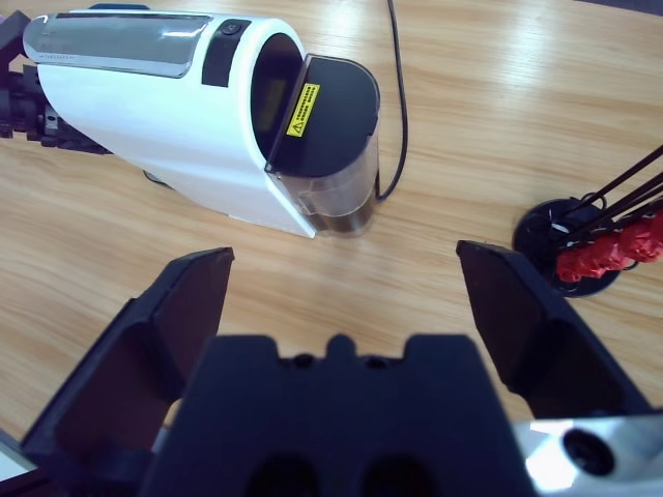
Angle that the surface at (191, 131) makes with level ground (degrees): 68
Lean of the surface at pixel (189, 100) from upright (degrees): 44
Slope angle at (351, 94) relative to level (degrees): 1
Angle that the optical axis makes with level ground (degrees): 72
